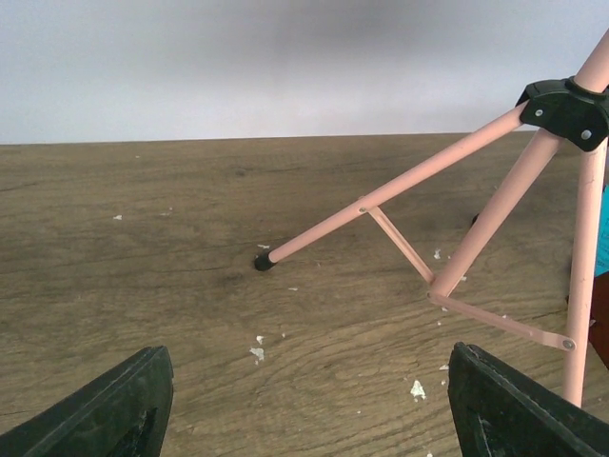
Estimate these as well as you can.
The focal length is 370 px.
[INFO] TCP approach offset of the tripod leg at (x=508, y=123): 192 mm
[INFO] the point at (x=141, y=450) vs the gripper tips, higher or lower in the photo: lower
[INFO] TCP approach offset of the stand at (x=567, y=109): 177 mm
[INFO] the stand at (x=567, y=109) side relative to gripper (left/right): right
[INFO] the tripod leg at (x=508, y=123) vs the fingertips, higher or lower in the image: higher
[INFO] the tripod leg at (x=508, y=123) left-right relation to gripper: right
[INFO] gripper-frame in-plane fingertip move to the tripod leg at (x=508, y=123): right by 138 mm, up by 32 mm
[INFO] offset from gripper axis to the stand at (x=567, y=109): right by 166 mm, up by 43 mm
